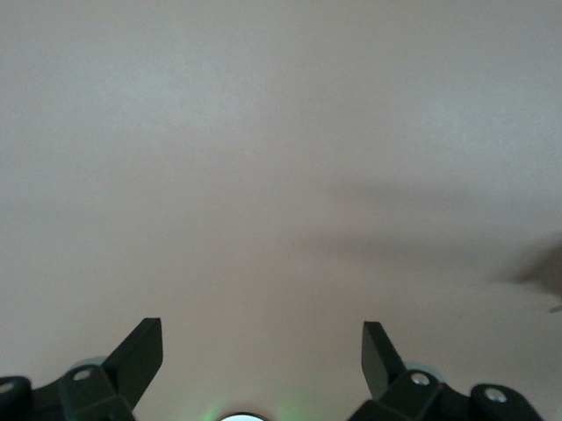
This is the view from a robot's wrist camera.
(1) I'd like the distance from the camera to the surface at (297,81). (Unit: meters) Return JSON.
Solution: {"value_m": 0.533}
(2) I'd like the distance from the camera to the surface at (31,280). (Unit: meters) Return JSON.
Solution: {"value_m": 0.622}
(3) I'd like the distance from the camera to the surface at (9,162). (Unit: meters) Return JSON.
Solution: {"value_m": 0.576}
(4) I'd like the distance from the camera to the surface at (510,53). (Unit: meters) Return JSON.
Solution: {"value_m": 0.515}
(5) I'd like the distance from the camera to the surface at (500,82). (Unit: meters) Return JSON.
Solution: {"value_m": 0.524}
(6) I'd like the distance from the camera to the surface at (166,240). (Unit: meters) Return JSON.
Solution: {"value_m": 0.597}
